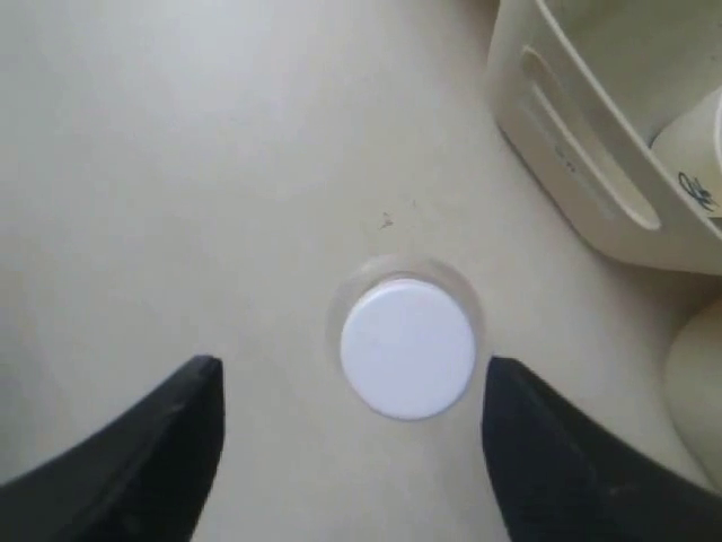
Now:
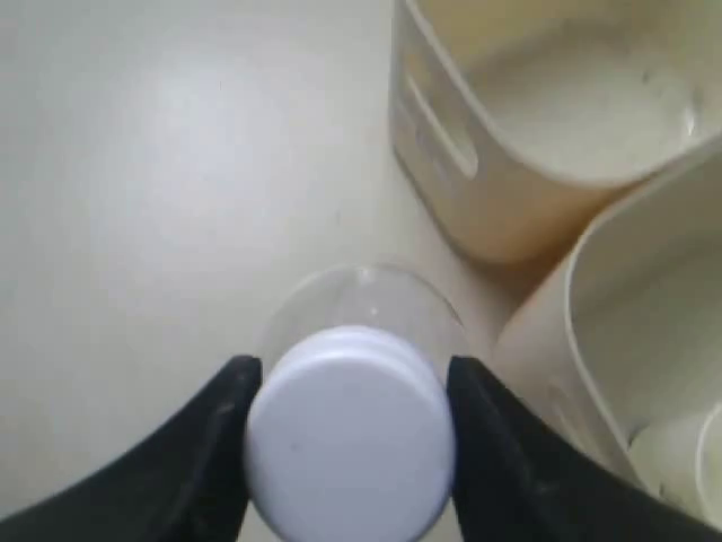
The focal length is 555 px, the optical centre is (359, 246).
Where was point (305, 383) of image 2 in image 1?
moved
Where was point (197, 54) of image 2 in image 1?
out of view
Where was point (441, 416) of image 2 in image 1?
moved
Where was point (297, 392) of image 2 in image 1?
moved
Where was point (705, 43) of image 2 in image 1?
out of view
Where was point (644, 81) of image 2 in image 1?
out of view
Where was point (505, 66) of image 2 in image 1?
out of view
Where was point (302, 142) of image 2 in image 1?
out of view
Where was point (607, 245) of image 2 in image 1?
out of view
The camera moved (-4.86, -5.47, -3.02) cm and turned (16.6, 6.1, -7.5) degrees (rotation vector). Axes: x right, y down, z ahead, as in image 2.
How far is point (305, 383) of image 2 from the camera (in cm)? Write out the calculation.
In image 1: it moved, so can't triangulate
Estimated depth ≈ 9.5 cm
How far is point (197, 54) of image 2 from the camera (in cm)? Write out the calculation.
In image 1: out of view, so can't triangulate
Estimated depth ≈ 42.6 cm
